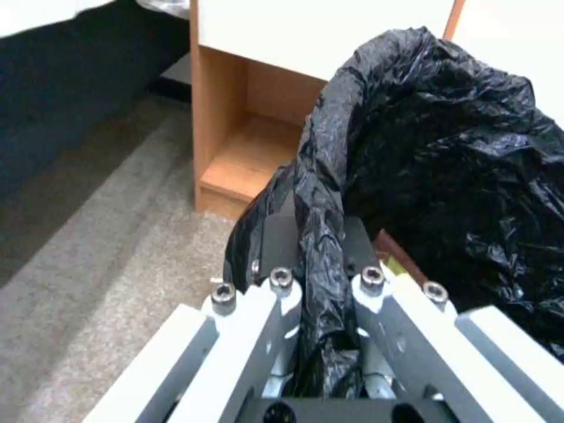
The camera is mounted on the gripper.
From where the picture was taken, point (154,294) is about 0.500 meters away.
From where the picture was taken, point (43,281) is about 0.482 meters away.
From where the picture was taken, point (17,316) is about 0.440 meters away.
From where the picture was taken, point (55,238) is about 0.541 meters away.
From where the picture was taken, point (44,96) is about 0.343 meters away.
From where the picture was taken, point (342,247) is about 0.100 meters away.
